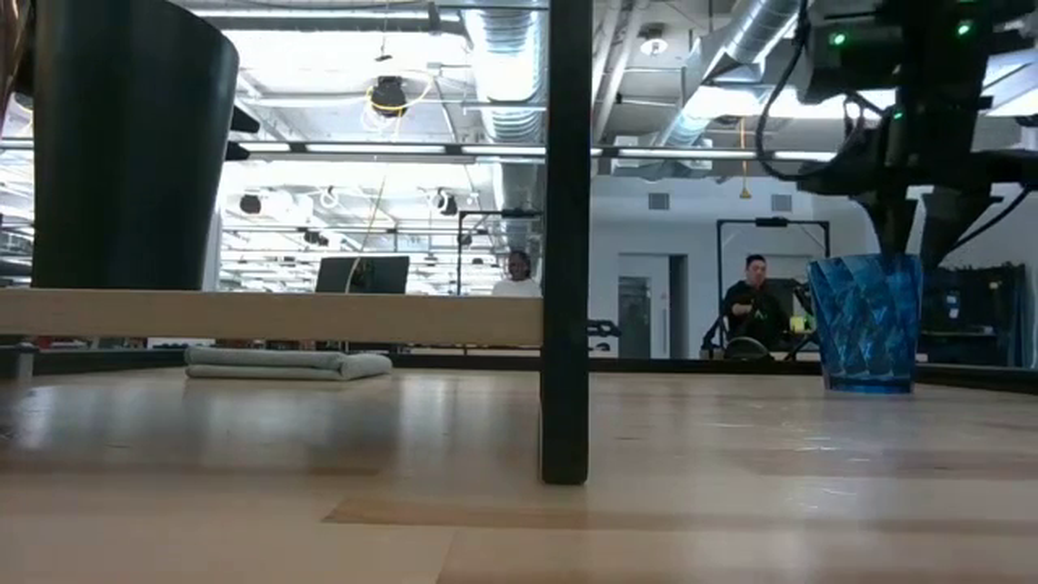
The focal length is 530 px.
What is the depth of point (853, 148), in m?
0.487
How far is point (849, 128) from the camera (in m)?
0.491
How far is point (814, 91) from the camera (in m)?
0.442
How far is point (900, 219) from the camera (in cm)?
43.5
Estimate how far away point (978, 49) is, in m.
0.394
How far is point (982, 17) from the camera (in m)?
0.388
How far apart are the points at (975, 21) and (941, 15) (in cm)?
2.2
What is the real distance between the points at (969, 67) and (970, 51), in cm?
1.1
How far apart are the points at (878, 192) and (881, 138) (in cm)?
6.2
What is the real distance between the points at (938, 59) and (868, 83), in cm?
4.5
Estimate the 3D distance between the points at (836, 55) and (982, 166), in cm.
15.7
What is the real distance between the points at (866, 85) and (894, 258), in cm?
14.8
